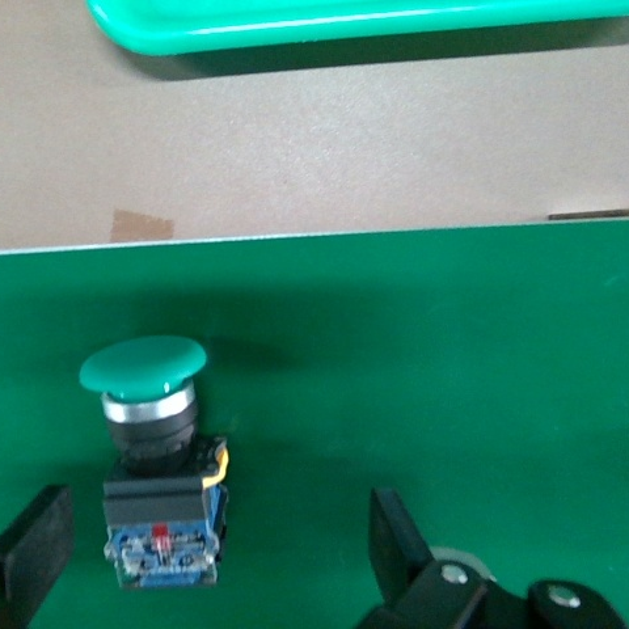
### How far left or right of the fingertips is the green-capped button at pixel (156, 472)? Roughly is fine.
0.02 metres to the left, more or less.

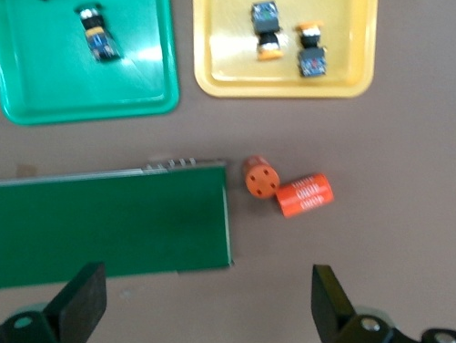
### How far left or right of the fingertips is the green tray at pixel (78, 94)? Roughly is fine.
0.22 metres to the left, more or less.

